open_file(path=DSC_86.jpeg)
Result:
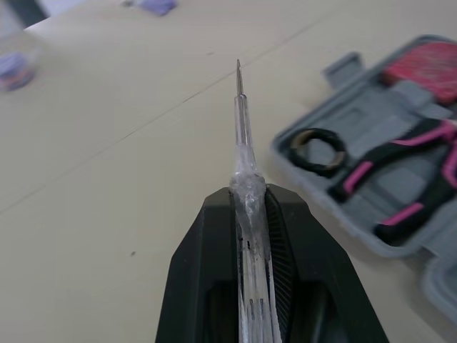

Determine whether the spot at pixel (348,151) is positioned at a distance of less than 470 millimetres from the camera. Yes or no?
yes
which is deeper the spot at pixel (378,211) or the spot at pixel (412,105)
the spot at pixel (412,105)
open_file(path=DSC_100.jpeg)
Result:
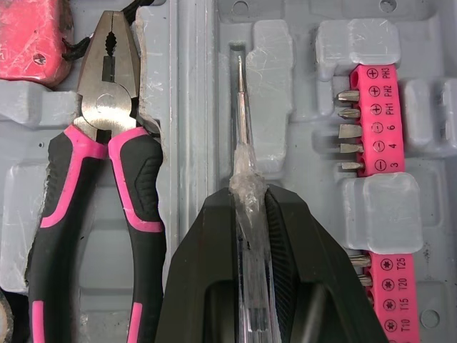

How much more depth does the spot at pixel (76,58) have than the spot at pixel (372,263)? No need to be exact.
By about 21 millimetres.
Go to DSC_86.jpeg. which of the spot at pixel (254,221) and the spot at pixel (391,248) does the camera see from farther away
The spot at pixel (391,248), it's more distant.
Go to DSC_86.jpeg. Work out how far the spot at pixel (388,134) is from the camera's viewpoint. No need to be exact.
Depth: 213 millimetres.
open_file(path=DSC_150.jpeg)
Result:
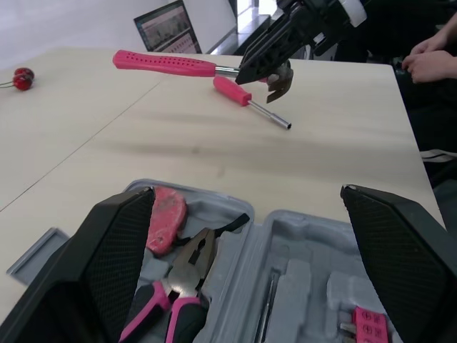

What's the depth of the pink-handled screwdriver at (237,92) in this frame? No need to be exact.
422 millimetres.
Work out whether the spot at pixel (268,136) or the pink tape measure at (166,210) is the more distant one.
It's the spot at pixel (268,136).
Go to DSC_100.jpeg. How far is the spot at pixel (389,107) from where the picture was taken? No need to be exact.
Approximately 113 millimetres.
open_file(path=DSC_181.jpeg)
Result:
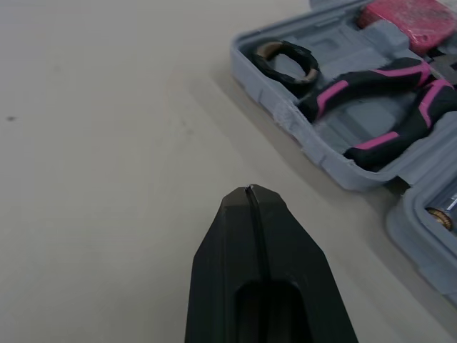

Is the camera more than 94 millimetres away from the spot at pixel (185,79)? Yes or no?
yes
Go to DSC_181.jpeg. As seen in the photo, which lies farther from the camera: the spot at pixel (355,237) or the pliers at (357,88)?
The pliers at (357,88) sits farther back.
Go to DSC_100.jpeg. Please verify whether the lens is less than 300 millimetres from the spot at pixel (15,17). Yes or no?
yes
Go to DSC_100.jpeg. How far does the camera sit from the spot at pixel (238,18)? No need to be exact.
129 millimetres from the camera.
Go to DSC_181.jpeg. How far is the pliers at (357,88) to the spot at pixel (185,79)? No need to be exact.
Roughly 102 millimetres in a straight line.
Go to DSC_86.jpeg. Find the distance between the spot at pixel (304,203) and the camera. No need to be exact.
Roughly 80 millimetres from the viewpoint.
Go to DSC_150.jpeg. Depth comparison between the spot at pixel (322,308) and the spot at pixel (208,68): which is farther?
The spot at pixel (208,68) is more distant.
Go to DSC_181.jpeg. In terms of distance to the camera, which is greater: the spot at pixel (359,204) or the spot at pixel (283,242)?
The spot at pixel (359,204) is further.
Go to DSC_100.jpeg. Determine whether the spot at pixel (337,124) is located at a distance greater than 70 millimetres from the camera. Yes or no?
yes
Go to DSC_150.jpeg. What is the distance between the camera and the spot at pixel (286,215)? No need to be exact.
It's roughly 225 millimetres from the lens.
